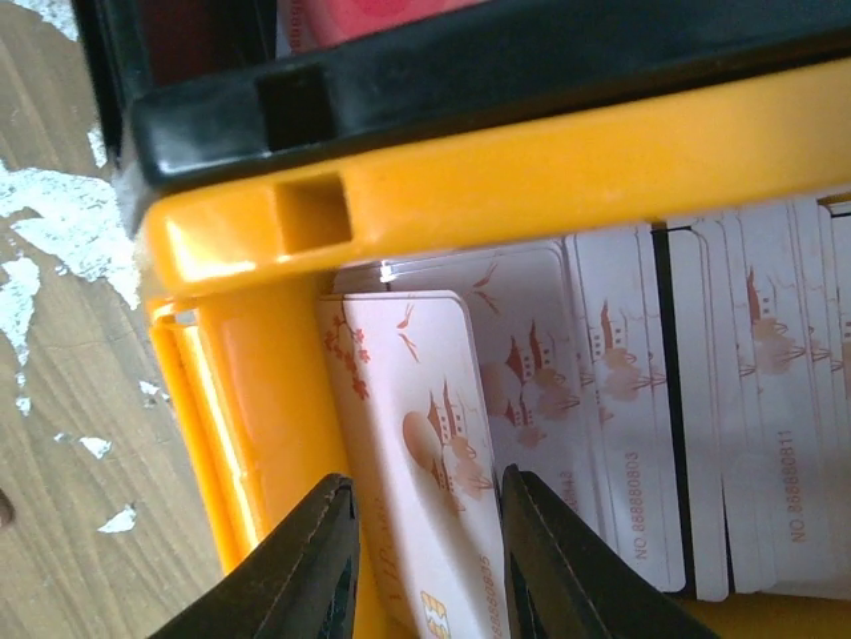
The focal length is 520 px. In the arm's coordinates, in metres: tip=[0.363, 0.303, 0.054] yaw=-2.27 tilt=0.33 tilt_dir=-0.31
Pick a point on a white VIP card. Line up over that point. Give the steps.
White VIP card: at (403, 365)
Spot straight below the gripper: (438, 467)
Gap right in the image ≈ -0.008 m
Gap up in the image ≈ 0.021 m
Image right, in the arm's axes = (cos(yaw), sin(yaw)) = (cos(-2.27), sin(-2.27)) = (-0.644, -0.765)
Image up, in the arm's axes = (-sin(yaw), cos(yaw)) = (0.765, -0.644)
Move = gap right * image right + gap up * image up = -0.008 * (-0.644, -0.765) + 0.021 * (0.765, -0.644) = (0.021, -0.007) m
Target = tip + move = (0.363, 0.303) + (0.021, -0.007) = (0.384, 0.296) m
Length of the move = sqrt(0.021^2 + (-0.007)^2) = 0.022 m
Already lined up (within 0.02 m)? 0.022 >= 0.02, so no
